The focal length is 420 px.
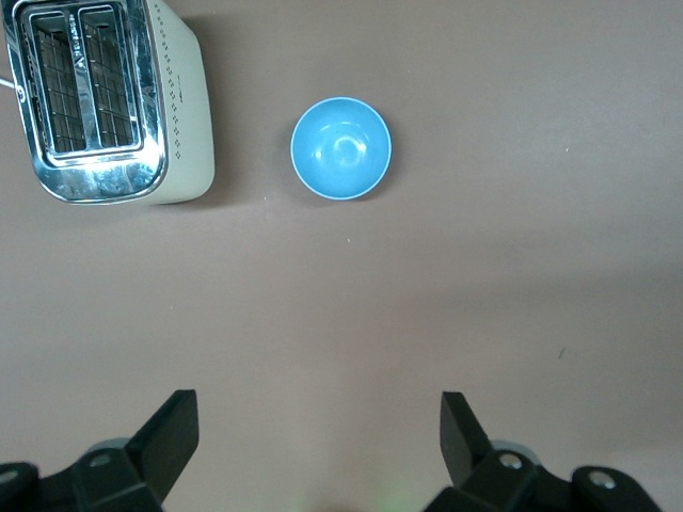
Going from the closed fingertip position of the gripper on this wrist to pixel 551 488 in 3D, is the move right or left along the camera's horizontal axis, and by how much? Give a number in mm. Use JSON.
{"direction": "right", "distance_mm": 62}

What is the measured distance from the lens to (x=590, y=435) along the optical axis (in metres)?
0.65

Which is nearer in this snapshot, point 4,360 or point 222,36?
point 222,36

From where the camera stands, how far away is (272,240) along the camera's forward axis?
0.62m

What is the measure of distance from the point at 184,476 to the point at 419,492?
1.279ft

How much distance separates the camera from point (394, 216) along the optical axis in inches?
24.09

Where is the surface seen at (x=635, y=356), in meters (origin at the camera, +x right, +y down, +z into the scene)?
(0.446, 0.148, 0.628)

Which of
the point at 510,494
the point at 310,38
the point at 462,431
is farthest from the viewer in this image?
the point at 310,38

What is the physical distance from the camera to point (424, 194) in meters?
0.61

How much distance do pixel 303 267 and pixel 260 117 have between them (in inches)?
8.93

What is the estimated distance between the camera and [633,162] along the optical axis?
1.932 ft

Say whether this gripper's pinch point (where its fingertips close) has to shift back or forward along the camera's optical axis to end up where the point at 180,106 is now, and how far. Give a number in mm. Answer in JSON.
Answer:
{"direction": "forward", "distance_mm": 315}

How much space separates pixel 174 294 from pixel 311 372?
0.799 feet

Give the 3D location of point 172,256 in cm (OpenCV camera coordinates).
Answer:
(-26.3, -0.6, 62.9)

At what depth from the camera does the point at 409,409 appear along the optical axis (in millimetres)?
651

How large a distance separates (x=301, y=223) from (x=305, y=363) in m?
0.22

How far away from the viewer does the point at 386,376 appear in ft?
2.12

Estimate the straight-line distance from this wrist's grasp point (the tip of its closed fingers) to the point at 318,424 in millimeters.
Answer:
535

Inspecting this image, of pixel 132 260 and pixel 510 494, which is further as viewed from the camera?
pixel 132 260

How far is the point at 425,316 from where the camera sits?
0.63m

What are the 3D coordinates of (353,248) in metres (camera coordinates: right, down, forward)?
(0.013, -0.019, 0.620)

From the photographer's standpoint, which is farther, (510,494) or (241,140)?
(241,140)

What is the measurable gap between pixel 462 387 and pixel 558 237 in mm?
270

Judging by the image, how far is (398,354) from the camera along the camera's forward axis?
0.64 meters

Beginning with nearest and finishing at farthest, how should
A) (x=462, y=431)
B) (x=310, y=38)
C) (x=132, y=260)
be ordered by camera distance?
(x=462, y=431), (x=310, y=38), (x=132, y=260)

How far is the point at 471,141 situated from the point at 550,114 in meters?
0.12

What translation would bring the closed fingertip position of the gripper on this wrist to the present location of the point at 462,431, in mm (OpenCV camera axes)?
(45, -12, -42)
